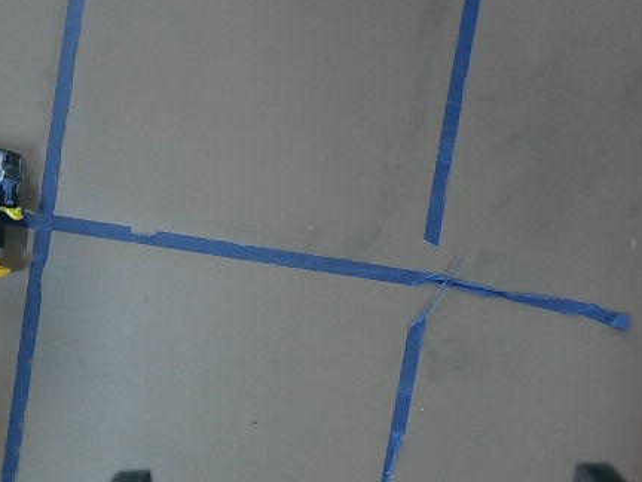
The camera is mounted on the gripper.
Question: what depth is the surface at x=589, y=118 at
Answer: Its depth is about 43.6 cm.

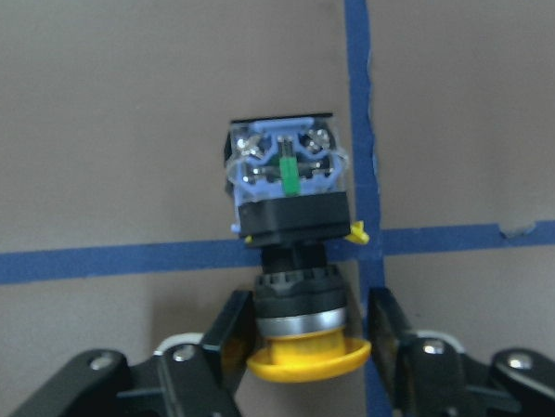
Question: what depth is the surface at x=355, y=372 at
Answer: Its depth is about 15.7 cm.

